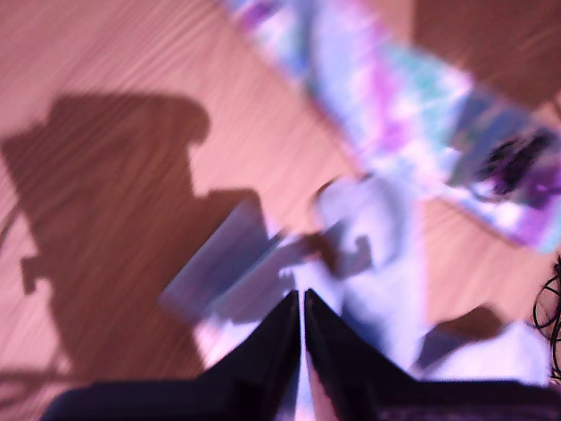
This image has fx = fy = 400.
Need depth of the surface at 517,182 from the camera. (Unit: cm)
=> roughly 26.5 cm
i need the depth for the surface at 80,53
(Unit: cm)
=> roughly 25.2 cm
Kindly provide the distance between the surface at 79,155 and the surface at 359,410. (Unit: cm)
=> roughly 23.3 cm
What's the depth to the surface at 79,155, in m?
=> roughly 0.243 m
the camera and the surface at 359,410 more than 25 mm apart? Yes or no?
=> yes
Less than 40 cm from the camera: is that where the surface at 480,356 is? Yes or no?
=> yes
